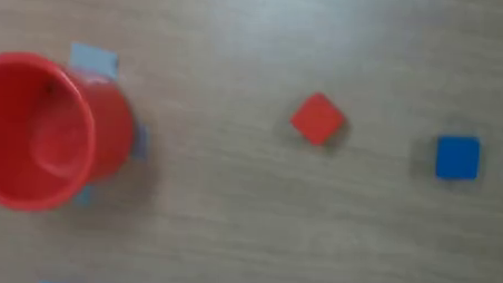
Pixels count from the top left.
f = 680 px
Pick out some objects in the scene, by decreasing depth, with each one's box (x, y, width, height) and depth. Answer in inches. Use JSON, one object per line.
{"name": "blue tape piece", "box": [73, 185, 20, 22], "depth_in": 19.2}
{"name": "blue tape piece", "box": [130, 123, 18, 36], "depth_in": 18.8}
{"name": "blue tape piece", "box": [69, 42, 50, 38], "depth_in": 18.5}
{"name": "red cube", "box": [290, 92, 55, 53], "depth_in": 17.1}
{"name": "blue cube", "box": [436, 136, 45, 43], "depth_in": 16.8}

